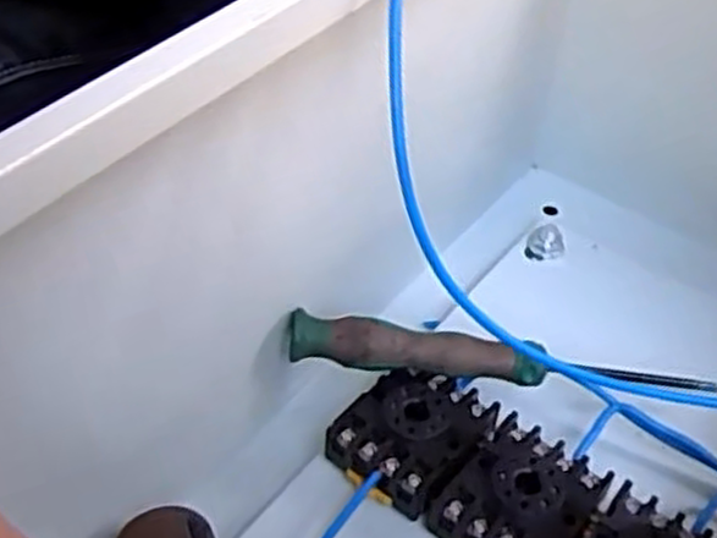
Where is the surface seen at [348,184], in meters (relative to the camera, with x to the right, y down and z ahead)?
(-0.003, -0.030, 0.314)

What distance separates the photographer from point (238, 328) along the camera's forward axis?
0.313 m

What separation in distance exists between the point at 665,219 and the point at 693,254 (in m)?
0.022

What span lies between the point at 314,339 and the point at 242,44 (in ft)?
0.449

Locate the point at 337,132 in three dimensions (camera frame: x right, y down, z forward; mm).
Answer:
(-7, -44, 292)

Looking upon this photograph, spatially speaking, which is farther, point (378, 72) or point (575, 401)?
point (575, 401)

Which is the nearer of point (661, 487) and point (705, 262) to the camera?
point (661, 487)

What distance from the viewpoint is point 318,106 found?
0.912 ft

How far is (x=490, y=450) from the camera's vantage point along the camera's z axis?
0.315 m

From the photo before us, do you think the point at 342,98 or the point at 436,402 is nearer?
the point at 342,98

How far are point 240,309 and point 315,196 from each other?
0.154 ft

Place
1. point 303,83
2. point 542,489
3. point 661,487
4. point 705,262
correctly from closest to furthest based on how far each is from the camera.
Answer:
point 303,83, point 542,489, point 661,487, point 705,262

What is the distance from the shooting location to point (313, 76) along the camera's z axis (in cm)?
26.7

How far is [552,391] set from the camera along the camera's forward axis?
357 millimetres

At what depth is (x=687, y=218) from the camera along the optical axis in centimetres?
43.1

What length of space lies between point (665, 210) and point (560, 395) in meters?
0.127

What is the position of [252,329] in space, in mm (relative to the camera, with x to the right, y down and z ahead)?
(-38, 21, 320)

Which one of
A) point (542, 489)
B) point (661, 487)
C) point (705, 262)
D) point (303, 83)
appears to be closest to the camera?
point (303, 83)

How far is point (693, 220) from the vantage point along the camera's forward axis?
43.0 cm

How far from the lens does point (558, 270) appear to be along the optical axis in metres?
0.422

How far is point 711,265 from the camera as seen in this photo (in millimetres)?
435

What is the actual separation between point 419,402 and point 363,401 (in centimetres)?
2.0
